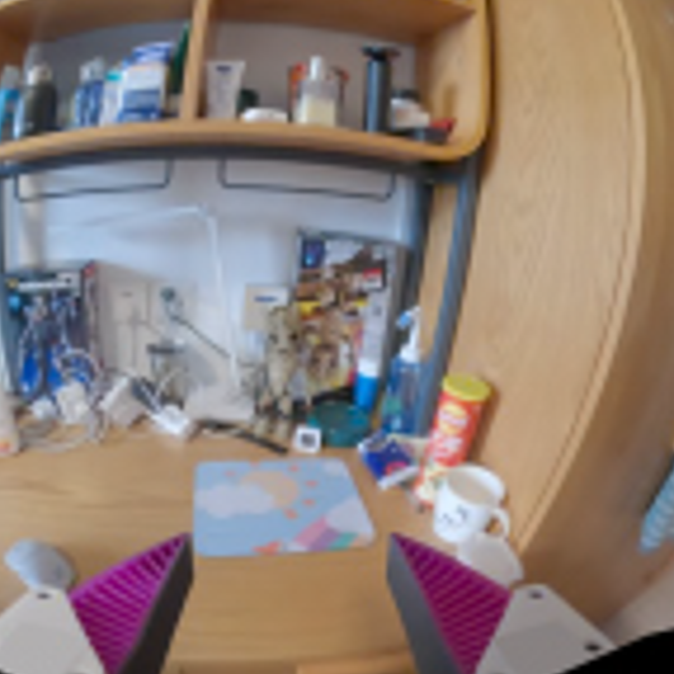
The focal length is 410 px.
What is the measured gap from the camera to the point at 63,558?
38.7 cm

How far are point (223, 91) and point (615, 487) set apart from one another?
80.6cm

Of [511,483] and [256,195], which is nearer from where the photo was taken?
[511,483]

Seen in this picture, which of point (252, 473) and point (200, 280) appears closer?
point (252, 473)

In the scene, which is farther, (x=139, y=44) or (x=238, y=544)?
(x=139, y=44)

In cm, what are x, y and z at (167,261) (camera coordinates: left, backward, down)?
(33.5, -77.2, -15.9)

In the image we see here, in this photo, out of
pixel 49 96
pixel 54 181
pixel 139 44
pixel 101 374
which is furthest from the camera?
pixel 101 374

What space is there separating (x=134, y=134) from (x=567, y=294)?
1.918 ft

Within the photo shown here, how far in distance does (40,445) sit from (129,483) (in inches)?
8.84

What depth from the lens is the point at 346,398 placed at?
888mm

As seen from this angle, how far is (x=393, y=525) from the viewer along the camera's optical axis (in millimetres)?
577

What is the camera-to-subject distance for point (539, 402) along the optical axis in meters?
0.496

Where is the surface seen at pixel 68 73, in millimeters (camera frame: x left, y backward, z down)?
(503, -556, -558)

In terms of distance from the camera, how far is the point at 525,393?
528 millimetres

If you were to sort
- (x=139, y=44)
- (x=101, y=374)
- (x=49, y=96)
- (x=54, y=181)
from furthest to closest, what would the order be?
1. (x=101, y=374)
2. (x=54, y=181)
3. (x=139, y=44)
4. (x=49, y=96)

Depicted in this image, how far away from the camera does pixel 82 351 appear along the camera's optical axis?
0.709m

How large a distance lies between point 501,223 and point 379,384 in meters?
0.441

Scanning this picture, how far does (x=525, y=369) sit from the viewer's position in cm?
53.1

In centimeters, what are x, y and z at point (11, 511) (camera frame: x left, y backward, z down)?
(49.5, -44.2, 25.9)

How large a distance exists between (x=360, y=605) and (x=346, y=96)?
0.856 metres

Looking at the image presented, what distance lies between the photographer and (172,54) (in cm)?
44.7

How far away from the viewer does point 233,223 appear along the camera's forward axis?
0.778 m

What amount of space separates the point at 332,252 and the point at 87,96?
0.516 metres
